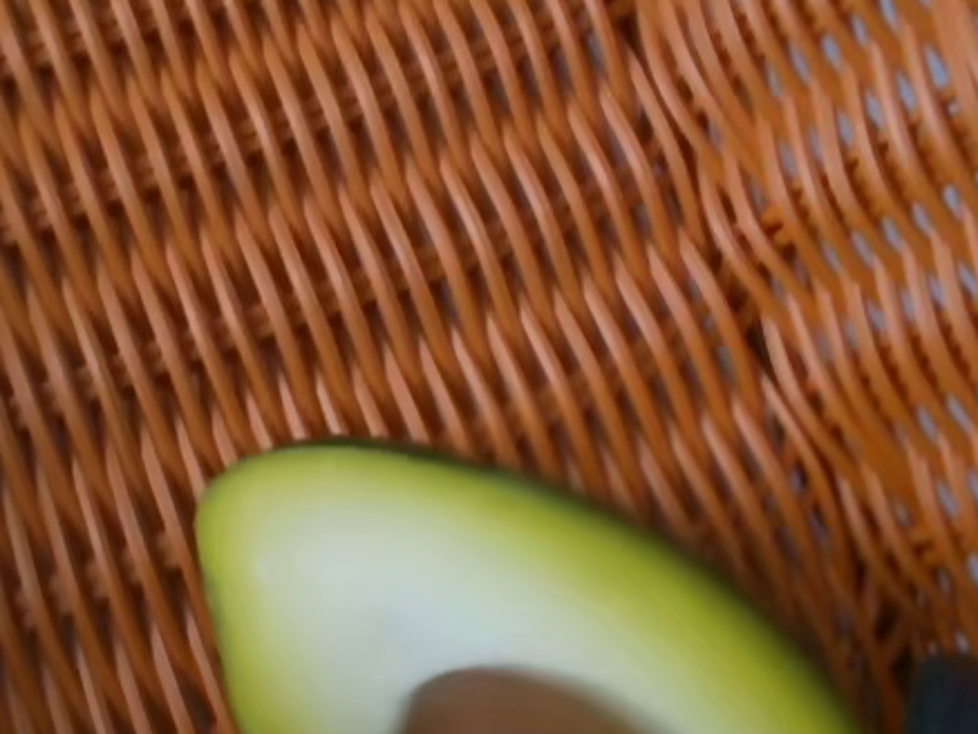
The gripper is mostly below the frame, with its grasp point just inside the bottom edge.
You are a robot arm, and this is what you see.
Query: How far forward is the halved avocado at <372, 569>, measured from the fingertips along where the gripper points? A rough figure will do.
Result: Estimated 3 cm.
